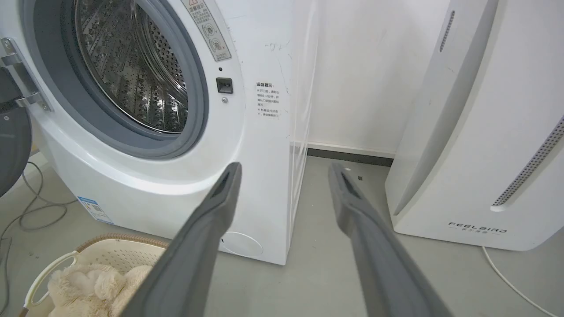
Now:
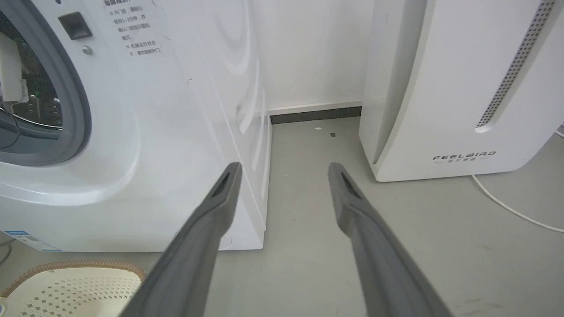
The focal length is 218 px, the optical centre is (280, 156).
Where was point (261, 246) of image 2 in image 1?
[284, 263]
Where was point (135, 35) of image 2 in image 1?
[267, 105]
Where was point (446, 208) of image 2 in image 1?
[453, 271]
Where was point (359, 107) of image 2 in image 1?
[391, 159]
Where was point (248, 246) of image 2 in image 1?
[273, 260]
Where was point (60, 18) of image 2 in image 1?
[217, 78]
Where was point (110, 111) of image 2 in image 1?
[218, 137]
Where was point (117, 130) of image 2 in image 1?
[216, 150]
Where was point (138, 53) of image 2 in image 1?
[263, 114]
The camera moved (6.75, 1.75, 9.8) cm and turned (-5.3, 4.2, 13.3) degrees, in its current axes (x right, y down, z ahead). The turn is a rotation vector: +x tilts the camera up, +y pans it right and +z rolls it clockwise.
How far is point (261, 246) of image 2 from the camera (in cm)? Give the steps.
Match in image 1: (284, 263)
Lens distortion: small
Without the rotation = (284, 263) rotated by (5.3, -4.2, -13.3) degrees = (290, 237)
Parallax in x = 290 − 261 = 29 px
Pixels from centre = 290 − 280 = 10 px
Depth = (focal length × move right − pixels from centre × move ahead) ÷ parallax = (218 × 6.75 − 10 × 9.8) ÷ 29 = (1471.5 − 98) ÷ 29 = 1373.5 ÷ 29 = 47.4 cm
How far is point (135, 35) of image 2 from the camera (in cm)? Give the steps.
Match in image 1: (267, 105)
Lens distortion: small
Without the rotation = (267, 105) rotated by (5.3, -4.2, -13.3) degrees = (236, 89)
Parallax in x = 236 − 135 = 101 px
Pixels from centre = 236 − 280 = -44 px
Depth = (focal length × move right − pixels from centre × move ahead) ÷ parallax = (218 × 6.75 − (-44) × 9.8) ÷ 101 = (1471.5 − (-431.2)) ÷ 101 = 1902.7 ÷ 101 = 18.8 cm
